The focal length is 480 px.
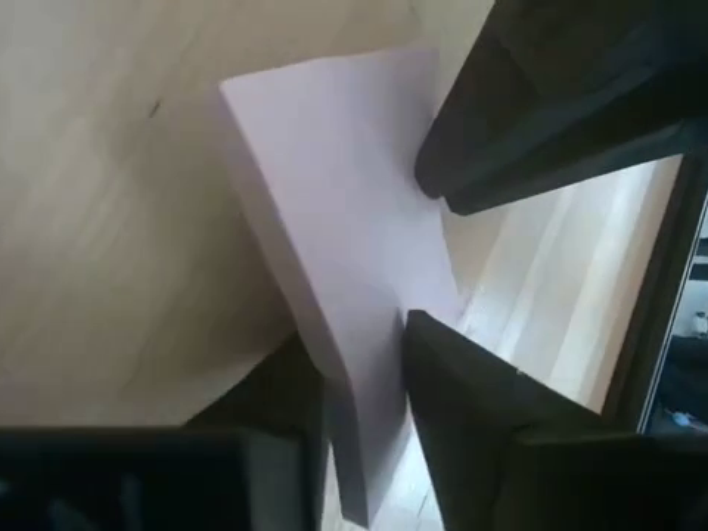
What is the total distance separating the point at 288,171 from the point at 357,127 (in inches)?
1.06

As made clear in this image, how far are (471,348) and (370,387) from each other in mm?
28

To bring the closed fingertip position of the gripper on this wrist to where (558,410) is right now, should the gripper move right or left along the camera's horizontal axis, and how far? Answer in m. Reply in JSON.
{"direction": "right", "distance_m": 0.024}

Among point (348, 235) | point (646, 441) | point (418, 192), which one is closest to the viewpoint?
point (646, 441)

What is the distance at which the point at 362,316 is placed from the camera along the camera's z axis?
0.11m

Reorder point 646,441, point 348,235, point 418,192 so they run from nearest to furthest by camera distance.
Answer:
point 646,441 < point 348,235 < point 418,192

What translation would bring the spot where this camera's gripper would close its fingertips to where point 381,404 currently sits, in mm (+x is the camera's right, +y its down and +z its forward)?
(3, 12, 0)

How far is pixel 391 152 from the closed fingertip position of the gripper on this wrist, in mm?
50

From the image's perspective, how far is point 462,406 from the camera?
0.07 meters

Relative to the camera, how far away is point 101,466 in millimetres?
34

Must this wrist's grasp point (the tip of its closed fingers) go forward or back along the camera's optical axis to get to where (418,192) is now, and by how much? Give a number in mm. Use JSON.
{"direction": "forward", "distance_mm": 24}

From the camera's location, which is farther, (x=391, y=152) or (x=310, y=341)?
(x=391, y=152)

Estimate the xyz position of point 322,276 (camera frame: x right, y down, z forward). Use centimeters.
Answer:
(-0.7, 0.2, 9.7)

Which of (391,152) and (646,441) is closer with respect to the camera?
(646,441)

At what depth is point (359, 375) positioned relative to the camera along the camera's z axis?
10.3 cm

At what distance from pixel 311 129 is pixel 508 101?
4.0cm

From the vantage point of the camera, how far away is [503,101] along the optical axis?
100 mm

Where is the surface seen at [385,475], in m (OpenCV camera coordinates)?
(0.007, 0.050, 0.114)

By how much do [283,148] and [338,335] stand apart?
0.04 meters

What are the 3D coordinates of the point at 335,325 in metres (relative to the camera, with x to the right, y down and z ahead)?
(-0.004, 0.012, 0.099)

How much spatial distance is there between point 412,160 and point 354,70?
0.103ft

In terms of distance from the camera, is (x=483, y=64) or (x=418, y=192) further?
(x=418, y=192)

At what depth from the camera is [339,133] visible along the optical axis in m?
0.11

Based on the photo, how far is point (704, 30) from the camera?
0.301 ft

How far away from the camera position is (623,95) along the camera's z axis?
0.343 feet

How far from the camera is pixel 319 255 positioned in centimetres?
9.7

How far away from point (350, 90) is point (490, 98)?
0.03 m
